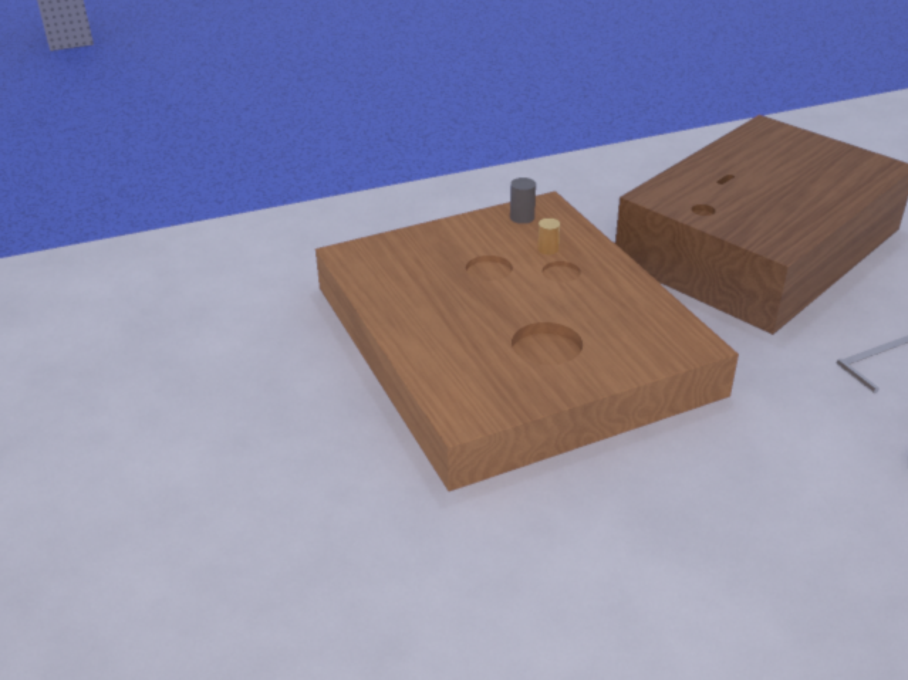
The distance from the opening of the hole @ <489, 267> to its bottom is 0.2 inches.
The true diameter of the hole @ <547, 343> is 1.7 inches.
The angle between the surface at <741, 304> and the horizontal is 90 degrees.
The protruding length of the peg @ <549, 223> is 0.8 inches.
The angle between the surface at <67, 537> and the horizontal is 0 degrees.
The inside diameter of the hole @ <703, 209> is 0.6 inches.
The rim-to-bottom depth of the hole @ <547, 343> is 0.3 inches.
